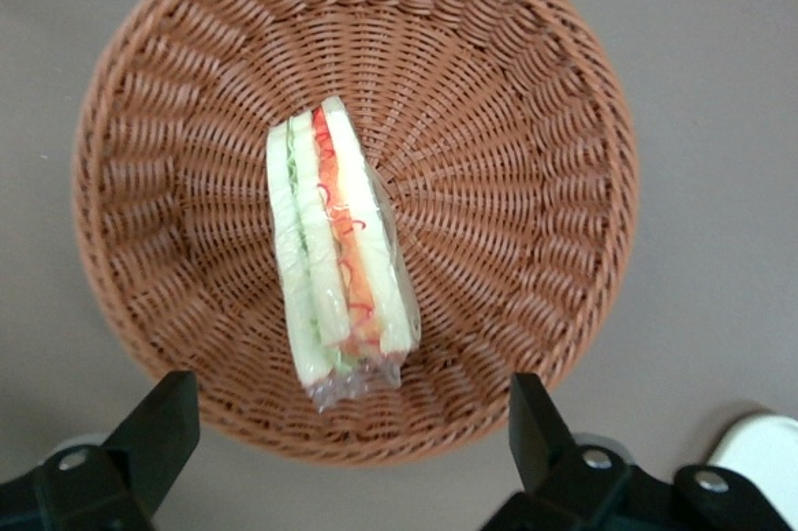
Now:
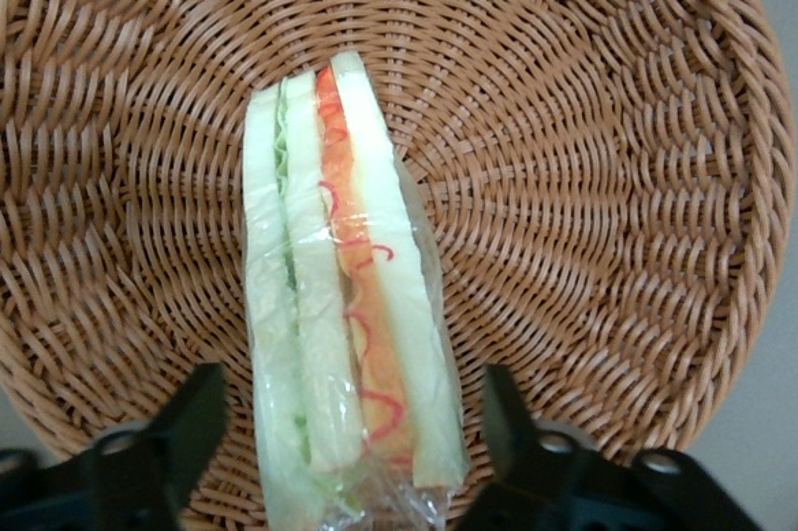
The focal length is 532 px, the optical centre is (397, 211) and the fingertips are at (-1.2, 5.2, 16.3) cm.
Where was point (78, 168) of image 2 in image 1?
[153, 187]
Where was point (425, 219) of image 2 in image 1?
[391, 205]
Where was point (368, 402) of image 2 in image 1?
[352, 309]
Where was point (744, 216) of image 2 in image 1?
[607, 190]
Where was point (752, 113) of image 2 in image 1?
[603, 122]
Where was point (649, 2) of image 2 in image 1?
[534, 49]
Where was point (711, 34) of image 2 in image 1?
[573, 71]
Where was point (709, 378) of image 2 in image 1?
[593, 304]
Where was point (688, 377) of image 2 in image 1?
[580, 304]
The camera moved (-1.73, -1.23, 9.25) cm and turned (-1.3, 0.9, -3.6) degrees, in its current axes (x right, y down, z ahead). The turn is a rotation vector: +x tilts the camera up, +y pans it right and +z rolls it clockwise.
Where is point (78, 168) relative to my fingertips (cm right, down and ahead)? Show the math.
Match in image 1: (153, 187)
Lens distortion: small
Without the rotation = (153, 187) rotated by (1.3, -0.9, 3.6) degrees = (145, 159)
Disparity in x = 145 - 78 = 67 px
Pixels from centre = 145 - 397 = -252 px
Depth = (focal length * move right - pixels from centre * move ahead) / disparity = (532 * (-1.73) - (-252) * 9.25) / 67 = (-920.36 - (-2331)) / 67 = 1410.64 / 67 = 21.1 cm
Right of the camera = (x - centre x) * depth / focal length = (78 - 397) * 21.1 / 532 = -12.7 cm
Down from the camera = (y - centre y) * depth / focal length = (168 - 211) * 21.1 / 532 = -1.7 cm
From the fingertips = (right, down, depth) - fingertips = (-12.7, -1.7, 21.1) - (-1.2, 5.2, 16.3) = (-11.5, -6.9, 4.8) cm
Between the fingers? no
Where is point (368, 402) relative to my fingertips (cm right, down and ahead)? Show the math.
Match in image 1: (352, 309)
Lens distortion: small
Without the rotation = (352, 309) rotated by (1.3, -0.9, 3.6) degrees = (338, 293)
Disparity in y = 293 - 402 = -109 px
Pixels from centre = 293 - 211 = 82 px
Depth = (focal length * move down - pixels from centre * move ahead) / disparity = (532 * (-1.23) - 82 * 9.25) / (-109) = (-654.36 - 758.5) / (-109) = -1412.86 / (-109) = 13.0 cm
Right of the camera = (x - centre x) * depth / focal length = (368 - 397) * 13.0 / 532 = -0.7 cm
Down from the camera = (y - centre y) * depth / focal length = (402 - 211) * 13.0 / 532 = 4.7 cm
From the fingertips = (right, down, depth) - fingertips = (-0.7, 4.7, 13.0) - (-1.2, 5.2, 16.3) = (0.5, -0.5, -3.3) cm
Between the fingers? maybe
